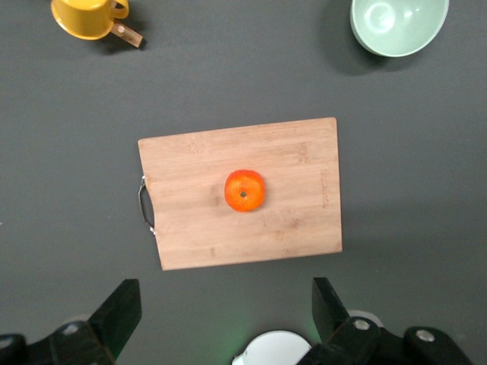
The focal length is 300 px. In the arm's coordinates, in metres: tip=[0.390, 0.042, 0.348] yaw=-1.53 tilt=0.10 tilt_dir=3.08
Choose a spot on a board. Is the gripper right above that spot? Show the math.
Board: at (228, 239)
Going straight down, the gripper lands at: (240, 191)
Offset right in the image ≈ -0.025 m
Offset up in the image ≈ -0.099 m
Image right, in the arm's axes = (cos(yaw), sin(yaw)) = (cos(-1.53), sin(-1.53)) = (0.041, -0.999)
Image up, in the arm's axes = (-sin(yaw), cos(yaw)) = (0.999, 0.041)
Move = offset right * image right + offset up * image up = -0.025 * (0.041, -0.999) + (-0.099) * (0.999, 0.041) = (-0.100, 0.021) m
Target = tip + move = (0.390, 0.042) + (-0.100, 0.021) = (0.290, 0.063) m
Length of the move = sqrt((-0.100)^2 + 0.021^2) = 0.102 m
Lined up (within 0.02 m)? 0.102 >= 0.02, so no
